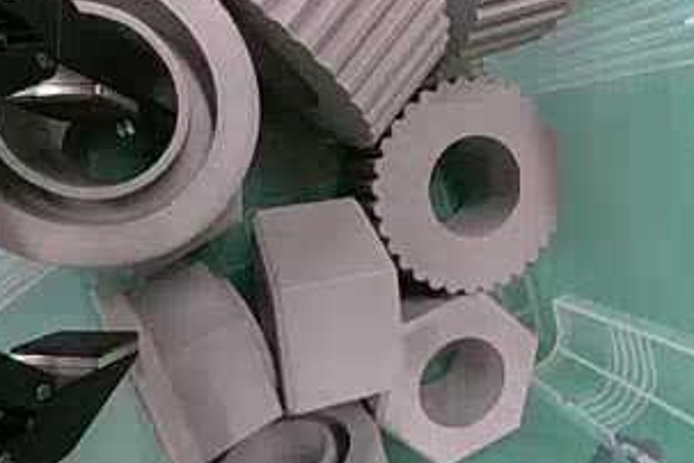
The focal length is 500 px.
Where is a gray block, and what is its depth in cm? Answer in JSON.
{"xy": [330, 287], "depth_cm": 18.9}
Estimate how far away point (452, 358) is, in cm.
30.5
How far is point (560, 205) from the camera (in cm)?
27.5
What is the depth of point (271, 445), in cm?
23.8
